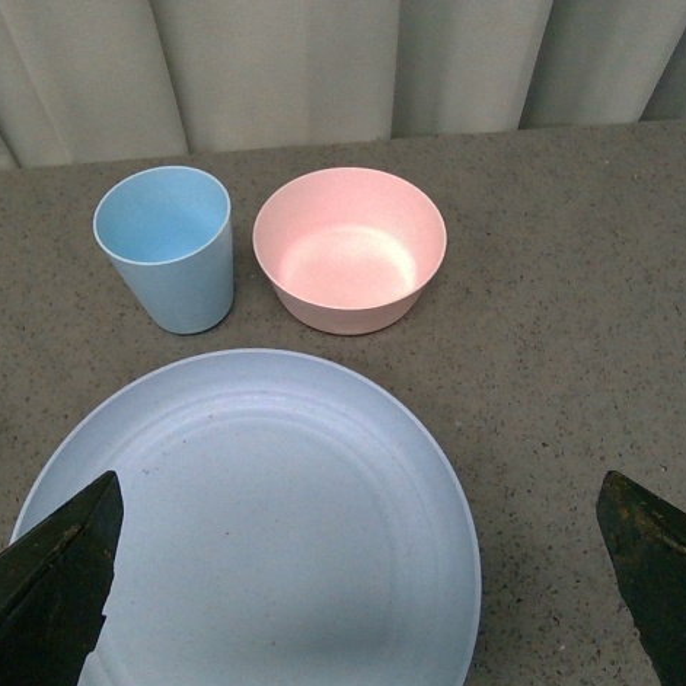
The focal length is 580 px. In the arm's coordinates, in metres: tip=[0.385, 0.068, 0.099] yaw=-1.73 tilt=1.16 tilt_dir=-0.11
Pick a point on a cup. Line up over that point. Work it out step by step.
Cup: pixel (163, 217)
Spot straight below the gripper: (353, 666)
Gap right in the image ~ -0.106 m
Gap up in the image ~ 0.236 m
Image right, in the arm's axes = (cos(yaw), sin(yaw)) = (cos(-1.73), sin(-1.73)) = (-0.159, -0.987)
Image up, in the arm's axes = (-sin(yaw), cos(yaw)) = (0.987, -0.159)
Move = gap right * image right + gap up * image up = -0.106 * (-0.159, -0.987) + 0.236 * (0.987, -0.159) = (0.250, 0.067) m
Goal = tip + move = (0.385, 0.068) + (0.250, 0.067) = (0.635, 0.135) m
Distance to move = sqrt(0.250**2 + 0.067**2) = 0.259 m
Lined up before the move (within 0.02 m)? 0.259 >= 0.02, so no
